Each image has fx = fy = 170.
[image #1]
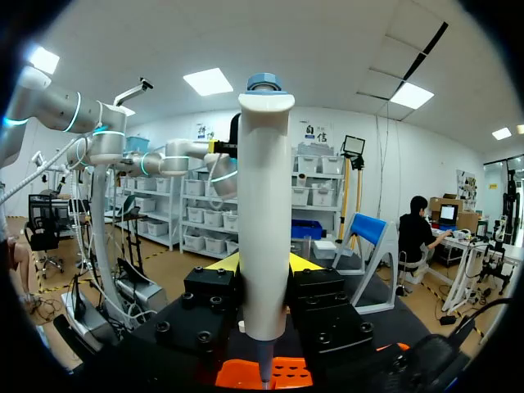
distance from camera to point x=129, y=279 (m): 0.88
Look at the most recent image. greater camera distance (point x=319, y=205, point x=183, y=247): point x=183, y=247
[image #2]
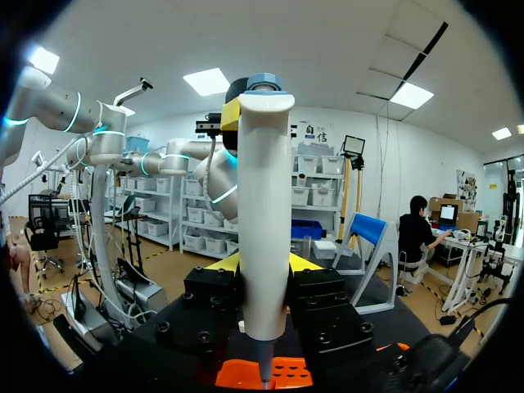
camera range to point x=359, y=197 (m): 2.13
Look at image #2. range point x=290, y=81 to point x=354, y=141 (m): 1.19
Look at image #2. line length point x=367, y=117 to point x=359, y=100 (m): 0.51
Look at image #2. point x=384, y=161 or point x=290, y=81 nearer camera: point x=290, y=81
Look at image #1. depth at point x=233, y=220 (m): 2.21
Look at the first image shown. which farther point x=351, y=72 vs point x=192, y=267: point x=192, y=267
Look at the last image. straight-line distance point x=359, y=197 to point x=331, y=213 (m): 0.58
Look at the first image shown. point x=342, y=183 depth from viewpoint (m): 2.41
